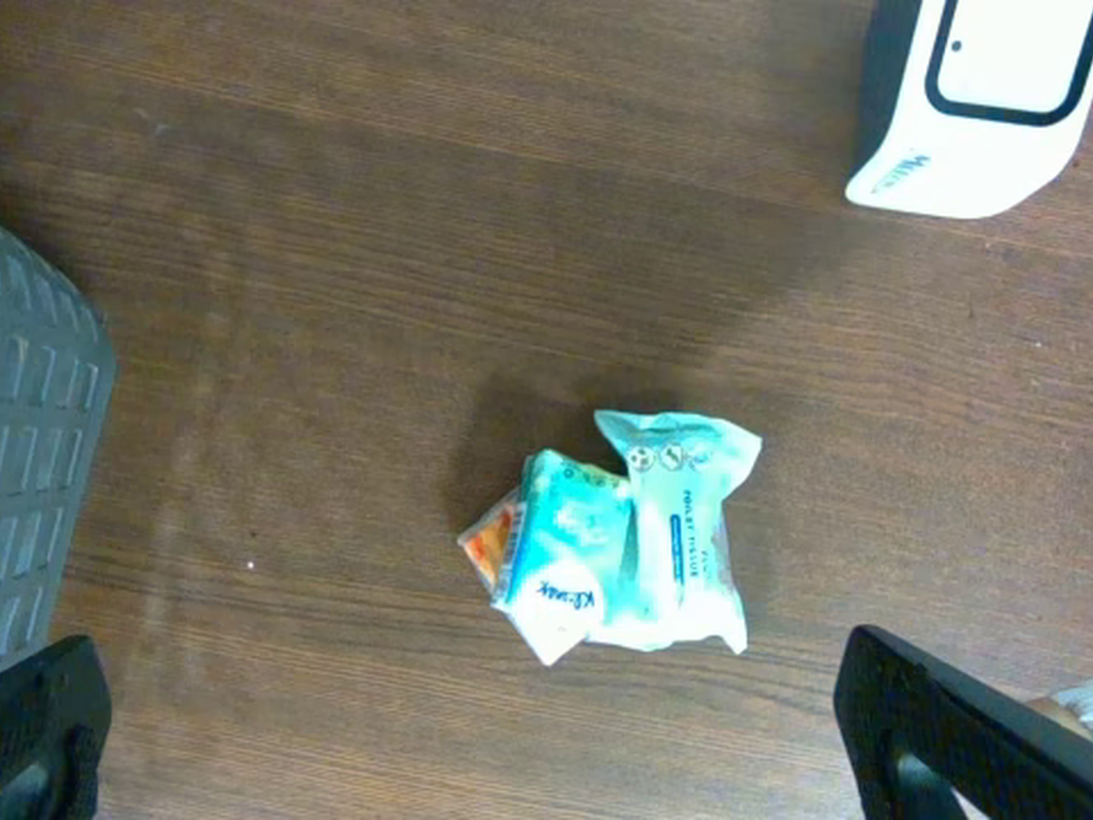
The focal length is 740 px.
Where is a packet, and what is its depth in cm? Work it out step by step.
Pixel: (691, 454)
Edge pixels: (672, 641), (677, 414)
Size in the image = sqrt((677 - 672)**2 + (641 - 414)**2) = 227 px
True size ~ 10.9 cm
Distance = focal length * true size / size in the image = 740 * 10.9 / 227 = 35.5 cm
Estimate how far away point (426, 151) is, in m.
0.404
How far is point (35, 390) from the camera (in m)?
0.302
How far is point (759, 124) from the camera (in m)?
0.410
